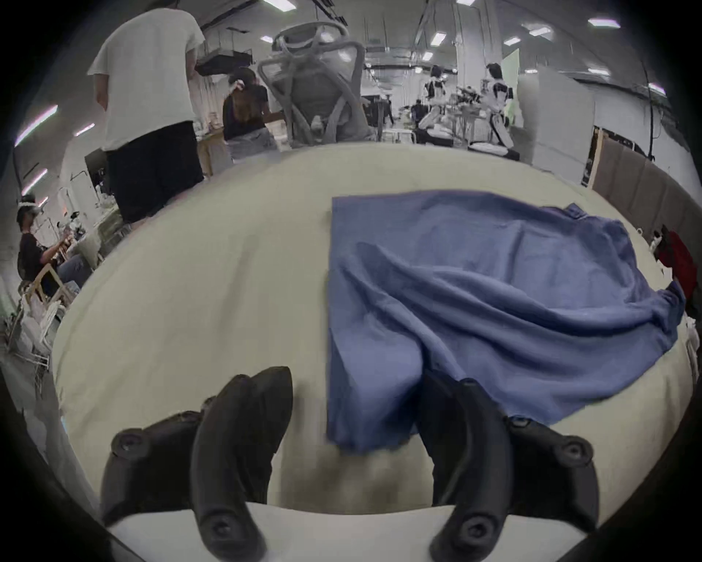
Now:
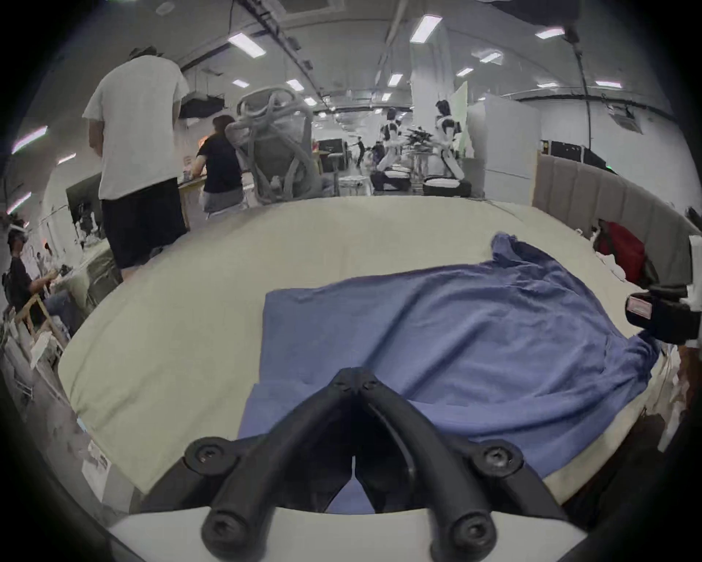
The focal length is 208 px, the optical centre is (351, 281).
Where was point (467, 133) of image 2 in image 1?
[517, 102]
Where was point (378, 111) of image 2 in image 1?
[419, 70]
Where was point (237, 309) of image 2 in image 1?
[259, 272]
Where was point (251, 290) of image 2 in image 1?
[285, 241]
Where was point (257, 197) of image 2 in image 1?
[291, 144]
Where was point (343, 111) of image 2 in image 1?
[380, 68]
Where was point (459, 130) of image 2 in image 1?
[510, 95]
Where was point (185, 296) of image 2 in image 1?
[186, 250]
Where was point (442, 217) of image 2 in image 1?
[520, 179]
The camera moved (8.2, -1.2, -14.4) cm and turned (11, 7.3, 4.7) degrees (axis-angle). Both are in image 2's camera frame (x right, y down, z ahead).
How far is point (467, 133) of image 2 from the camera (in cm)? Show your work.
Same point in image 1: (517, 102)
Lens distortion: too large to triangulate
Estimated depth: about 256.8 cm
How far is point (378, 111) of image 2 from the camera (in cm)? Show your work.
Same point in image 1: (419, 70)
Lens distortion: too large to triangulate
Estimated depth: about 580.9 cm
